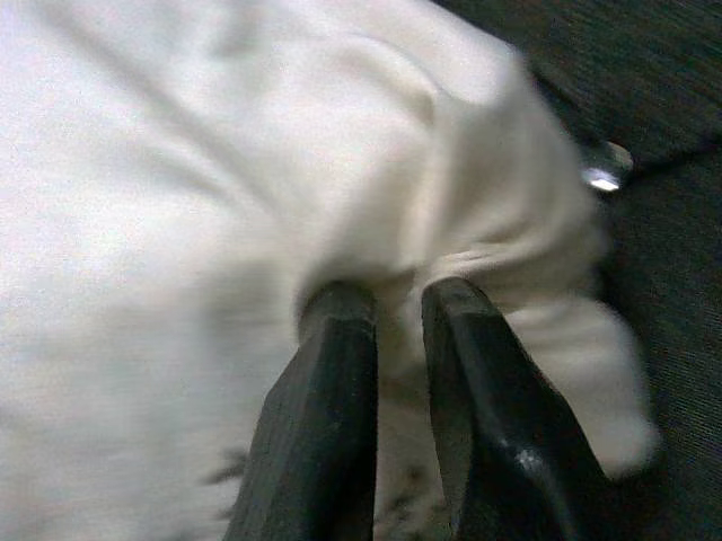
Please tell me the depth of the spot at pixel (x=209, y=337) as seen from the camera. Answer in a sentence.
The distance from the camera to the spot at pixel (x=209, y=337) is 8.9 cm.
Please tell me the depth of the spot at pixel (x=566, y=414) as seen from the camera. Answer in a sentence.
The distance from the camera to the spot at pixel (x=566, y=414) is 6.2 cm.
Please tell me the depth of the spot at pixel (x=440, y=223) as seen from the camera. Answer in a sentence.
The distance from the camera to the spot at pixel (x=440, y=223) is 10.0 cm.
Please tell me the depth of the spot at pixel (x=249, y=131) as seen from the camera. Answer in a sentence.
The distance from the camera to the spot at pixel (x=249, y=131) is 10.4 cm.
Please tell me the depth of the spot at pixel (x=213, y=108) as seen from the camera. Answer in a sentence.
The distance from the camera to the spot at pixel (x=213, y=108) is 10.8 cm.
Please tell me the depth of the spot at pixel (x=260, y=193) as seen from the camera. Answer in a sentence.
The distance from the camera to the spot at pixel (x=260, y=193) is 9.8 cm.
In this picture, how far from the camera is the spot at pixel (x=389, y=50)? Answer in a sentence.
The distance between the lens and the spot at pixel (x=389, y=50) is 10.3 cm.
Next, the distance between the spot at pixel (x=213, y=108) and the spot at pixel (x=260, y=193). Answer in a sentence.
A straight line from the spot at pixel (x=213, y=108) to the spot at pixel (x=260, y=193) would be 2.7 cm long.
